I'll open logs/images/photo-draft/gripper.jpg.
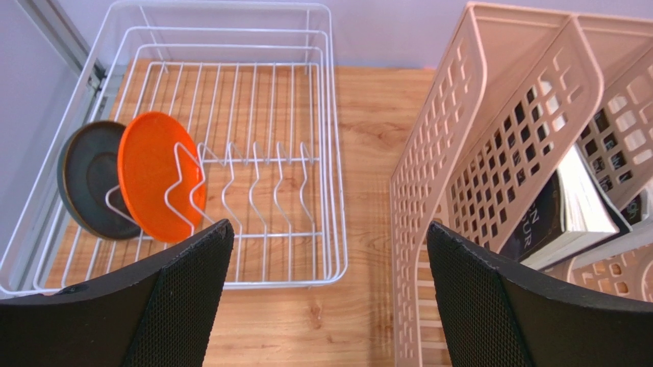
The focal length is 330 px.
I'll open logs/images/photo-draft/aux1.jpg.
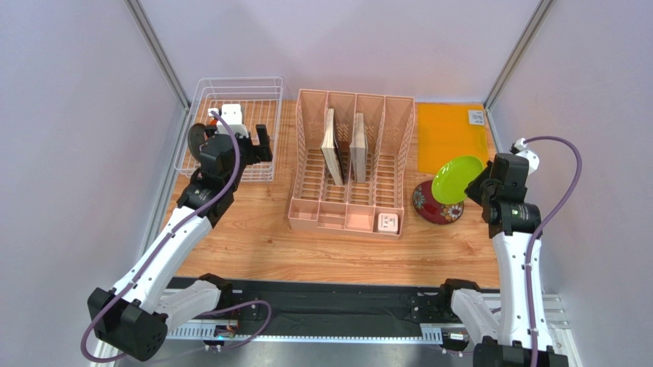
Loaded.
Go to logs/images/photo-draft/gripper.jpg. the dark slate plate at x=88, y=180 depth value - 0.354 m
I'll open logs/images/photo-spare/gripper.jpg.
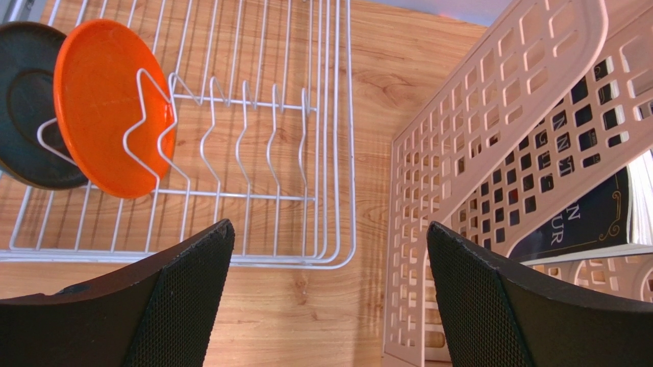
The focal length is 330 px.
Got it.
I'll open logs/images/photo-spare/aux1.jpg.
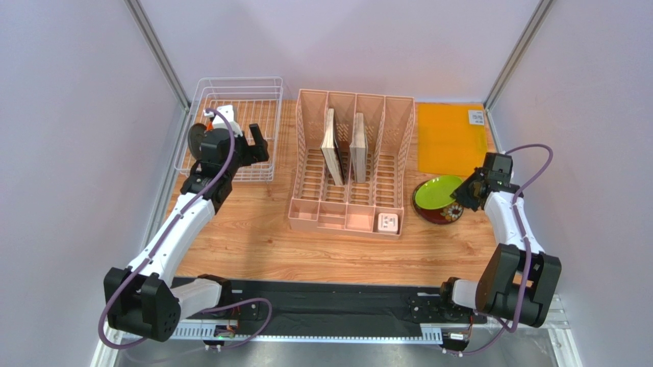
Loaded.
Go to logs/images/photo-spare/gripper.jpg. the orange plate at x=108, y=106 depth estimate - 0.275 m
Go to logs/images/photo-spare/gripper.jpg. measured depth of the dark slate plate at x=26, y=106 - 0.266 m
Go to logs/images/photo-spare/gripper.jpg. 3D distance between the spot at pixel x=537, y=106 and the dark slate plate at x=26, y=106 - 0.373 m
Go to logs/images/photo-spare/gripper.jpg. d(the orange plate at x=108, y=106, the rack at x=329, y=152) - 0.230 m
